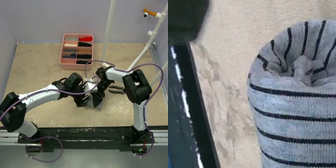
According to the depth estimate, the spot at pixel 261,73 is 0.105 m from the camera.
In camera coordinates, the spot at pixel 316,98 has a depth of 0.087 m.
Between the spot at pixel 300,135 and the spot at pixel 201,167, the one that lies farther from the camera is the spot at pixel 201,167.
